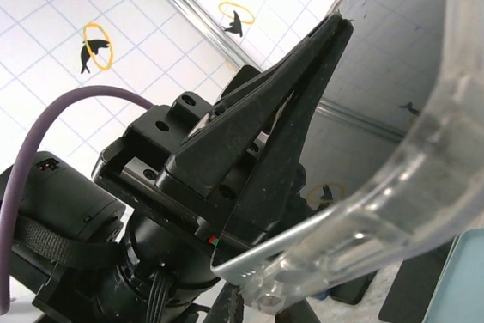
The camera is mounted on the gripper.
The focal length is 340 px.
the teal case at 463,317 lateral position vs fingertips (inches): right 8.3
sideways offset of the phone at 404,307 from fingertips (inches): right 7.0
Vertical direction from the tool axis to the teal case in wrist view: down
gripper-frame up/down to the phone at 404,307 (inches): down 10.0
